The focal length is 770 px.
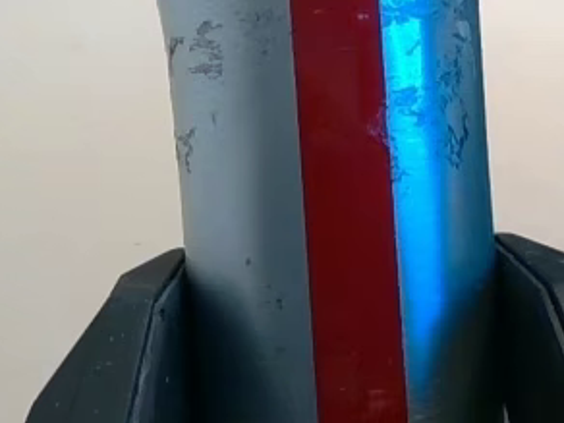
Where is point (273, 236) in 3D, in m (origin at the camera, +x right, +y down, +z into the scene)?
(-0.001, 0.003, 0.100)

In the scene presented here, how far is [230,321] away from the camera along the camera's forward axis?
10.4cm

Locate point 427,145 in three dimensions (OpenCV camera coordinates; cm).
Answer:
(1.9, -0.9, 10.2)

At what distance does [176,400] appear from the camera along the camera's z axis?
0.100 meters

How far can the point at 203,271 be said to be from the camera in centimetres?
10.8

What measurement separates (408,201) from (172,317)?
0.115 ft

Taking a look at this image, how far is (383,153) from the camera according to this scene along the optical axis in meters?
0.100

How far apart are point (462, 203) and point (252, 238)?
1.16 inches

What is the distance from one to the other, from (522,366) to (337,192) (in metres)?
0.034

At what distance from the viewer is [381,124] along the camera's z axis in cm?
10.0

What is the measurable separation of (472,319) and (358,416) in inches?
0.83

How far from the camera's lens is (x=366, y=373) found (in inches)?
3.87

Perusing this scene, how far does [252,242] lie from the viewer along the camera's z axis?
0.102m

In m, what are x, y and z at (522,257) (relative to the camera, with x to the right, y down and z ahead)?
(0.034, 0.007, 0.107)

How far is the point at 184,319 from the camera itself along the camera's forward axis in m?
0.108

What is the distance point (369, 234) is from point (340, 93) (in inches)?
0.74

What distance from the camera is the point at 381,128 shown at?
0.100 meters
